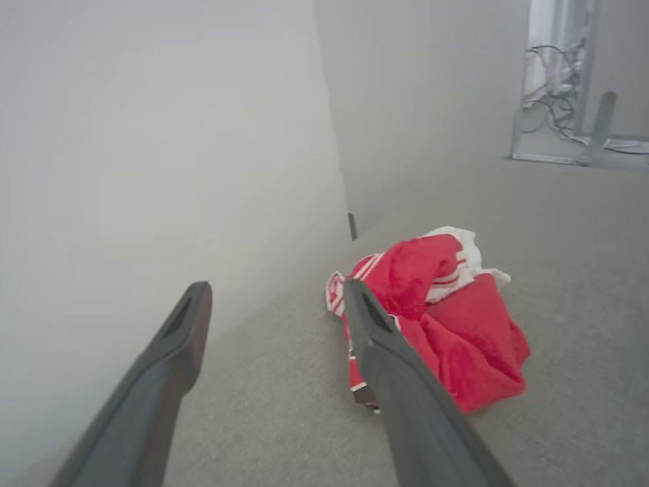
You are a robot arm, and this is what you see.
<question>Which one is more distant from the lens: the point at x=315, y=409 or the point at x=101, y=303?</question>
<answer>That's the point at x=101, y=303.</answer>
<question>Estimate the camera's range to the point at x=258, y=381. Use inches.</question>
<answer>I'd say 12.7 inches.</answer>
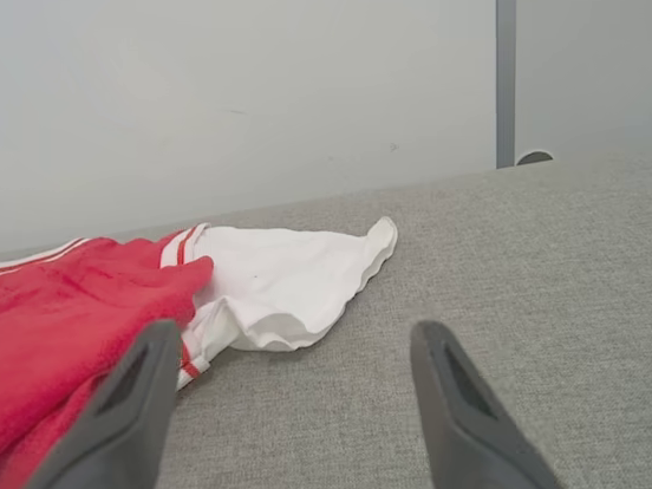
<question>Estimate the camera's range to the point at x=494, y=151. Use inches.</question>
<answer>I'd say 23.2 inches.</answer>
